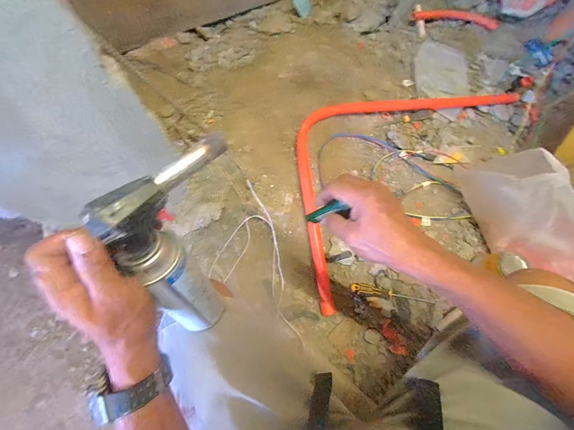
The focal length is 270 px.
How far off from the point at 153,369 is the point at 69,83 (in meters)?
0.349

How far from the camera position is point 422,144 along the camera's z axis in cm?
90.6

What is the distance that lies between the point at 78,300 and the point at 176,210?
0.497 meters

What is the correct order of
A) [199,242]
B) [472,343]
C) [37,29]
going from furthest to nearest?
1. [199,242]
2. [472,343]
3. [37,29]

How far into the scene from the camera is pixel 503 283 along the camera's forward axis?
0.941ft

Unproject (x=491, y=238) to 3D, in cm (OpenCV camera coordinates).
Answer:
(58.6, 6.9, 78.0)

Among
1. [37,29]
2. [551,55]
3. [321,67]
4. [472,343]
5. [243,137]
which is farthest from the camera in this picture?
[551,55]

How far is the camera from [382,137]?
0.910 meters

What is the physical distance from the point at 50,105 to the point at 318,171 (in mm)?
658

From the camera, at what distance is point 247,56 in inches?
40.24

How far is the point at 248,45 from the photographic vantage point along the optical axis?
1048 mm

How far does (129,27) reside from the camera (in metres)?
1.005

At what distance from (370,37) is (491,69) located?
0.483 metres

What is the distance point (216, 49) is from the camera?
3.457ft

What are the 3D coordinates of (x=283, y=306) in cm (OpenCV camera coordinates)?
(-0.9, 24.7, 73.5)

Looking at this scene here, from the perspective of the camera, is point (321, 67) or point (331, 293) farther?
point (321, 67)

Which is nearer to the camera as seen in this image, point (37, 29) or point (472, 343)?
point (37, 29)

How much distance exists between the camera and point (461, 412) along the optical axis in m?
0.364

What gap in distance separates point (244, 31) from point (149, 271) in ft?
3.769

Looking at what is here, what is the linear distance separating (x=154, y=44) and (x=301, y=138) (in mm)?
732

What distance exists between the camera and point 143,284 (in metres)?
0.263

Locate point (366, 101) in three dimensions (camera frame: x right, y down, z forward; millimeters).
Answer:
(270, -385, 924)
